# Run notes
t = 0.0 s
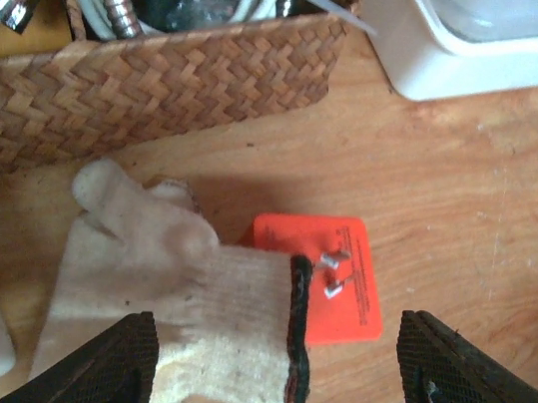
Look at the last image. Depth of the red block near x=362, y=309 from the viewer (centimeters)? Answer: ~18 cm
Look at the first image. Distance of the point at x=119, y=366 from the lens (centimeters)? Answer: ~8 cm
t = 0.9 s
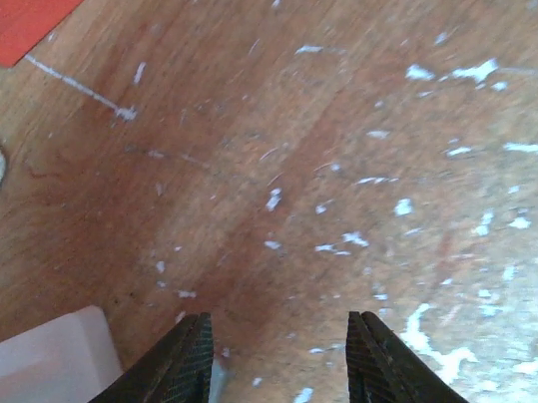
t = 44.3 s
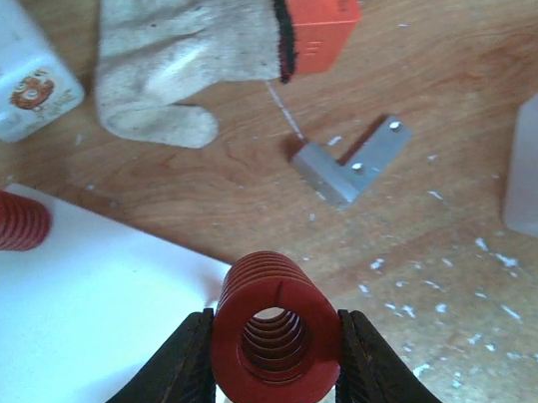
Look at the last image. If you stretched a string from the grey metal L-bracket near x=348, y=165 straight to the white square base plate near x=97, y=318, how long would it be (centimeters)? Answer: ~17 cm
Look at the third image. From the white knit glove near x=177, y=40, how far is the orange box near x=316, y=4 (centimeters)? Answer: ~8 cm
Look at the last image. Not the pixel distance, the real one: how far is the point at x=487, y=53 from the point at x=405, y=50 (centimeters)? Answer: ~6 cm
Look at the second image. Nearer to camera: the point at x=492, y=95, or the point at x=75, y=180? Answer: the point at x=492, y=95
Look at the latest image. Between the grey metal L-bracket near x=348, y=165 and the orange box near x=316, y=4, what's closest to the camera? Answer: the orange box
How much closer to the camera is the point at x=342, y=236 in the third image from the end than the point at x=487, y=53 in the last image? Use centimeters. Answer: 9 cm
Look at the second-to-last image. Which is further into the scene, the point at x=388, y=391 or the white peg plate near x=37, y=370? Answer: the white peg plate near x=37, y=370
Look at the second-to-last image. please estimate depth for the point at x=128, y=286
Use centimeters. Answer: ~17 cm
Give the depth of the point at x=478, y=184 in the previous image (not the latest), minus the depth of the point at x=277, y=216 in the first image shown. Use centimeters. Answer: -5 cm
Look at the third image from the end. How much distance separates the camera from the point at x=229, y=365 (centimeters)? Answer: ~16 cm
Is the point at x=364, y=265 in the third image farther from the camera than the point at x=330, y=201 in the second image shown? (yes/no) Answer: yes
